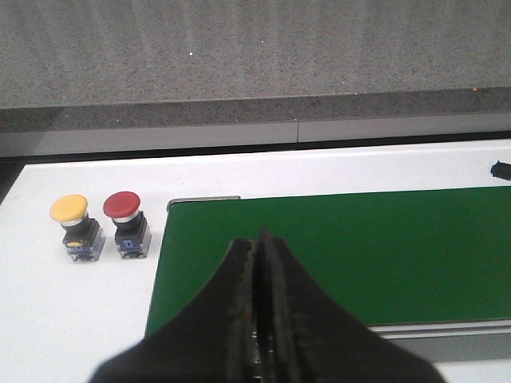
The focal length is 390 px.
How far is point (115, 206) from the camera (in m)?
0.42
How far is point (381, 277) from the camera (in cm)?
34.6
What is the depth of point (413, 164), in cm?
56.5
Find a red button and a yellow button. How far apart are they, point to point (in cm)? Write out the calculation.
Red button: at (121, 203), depth ≈ 41.8 cm
Yellow button: at (68, 209), depth ≈ 41.4 cm
Difference in the image plane ≈ 5.4 cm
Depth difference = 41.8 - 41.4 = 0.4 cm
Distance = √(difference in the image plane² + depth difference²) = √(5.4² + 0.4²) = 5.4 cm
